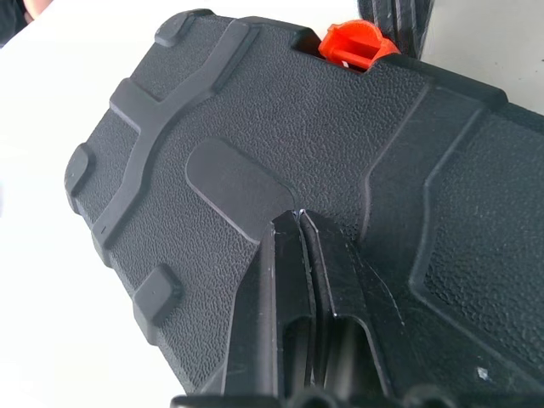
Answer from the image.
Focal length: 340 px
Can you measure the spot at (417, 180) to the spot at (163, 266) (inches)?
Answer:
My estimate is 3.8 inches.
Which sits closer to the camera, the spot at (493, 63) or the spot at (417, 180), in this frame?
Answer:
The spot at (417, 180), I think.
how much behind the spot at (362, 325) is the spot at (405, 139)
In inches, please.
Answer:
Approximately 1.6 inches.
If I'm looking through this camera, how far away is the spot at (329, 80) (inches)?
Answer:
4.8 inches, roughly.
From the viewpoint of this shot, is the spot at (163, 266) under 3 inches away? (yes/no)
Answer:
No.
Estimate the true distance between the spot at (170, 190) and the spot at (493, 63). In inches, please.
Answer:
6.1 inches or so.
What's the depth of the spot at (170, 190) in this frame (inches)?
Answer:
It's 5.6 inches away.
